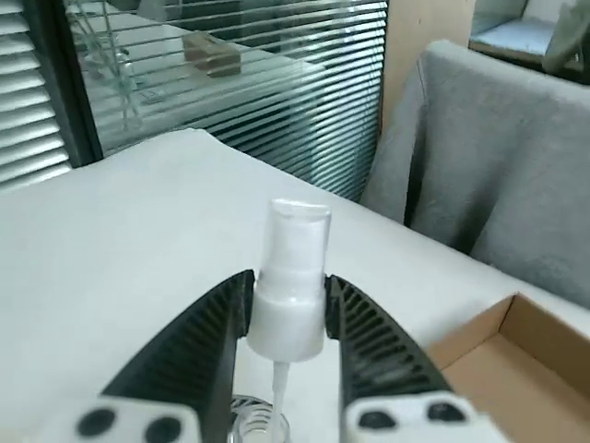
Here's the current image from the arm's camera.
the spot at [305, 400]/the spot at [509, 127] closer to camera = spot at [305, 400]
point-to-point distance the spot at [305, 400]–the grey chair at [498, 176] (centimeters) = 30
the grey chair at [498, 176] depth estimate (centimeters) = 44
